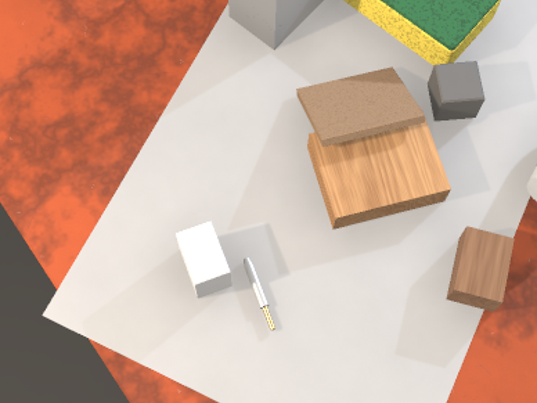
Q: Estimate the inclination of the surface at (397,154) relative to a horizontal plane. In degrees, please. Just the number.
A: 0
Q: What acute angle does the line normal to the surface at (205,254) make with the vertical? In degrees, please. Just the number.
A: 0
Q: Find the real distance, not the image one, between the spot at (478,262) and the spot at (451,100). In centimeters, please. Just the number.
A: 12.7
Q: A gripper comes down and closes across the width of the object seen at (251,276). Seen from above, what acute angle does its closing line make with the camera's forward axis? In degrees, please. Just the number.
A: 70
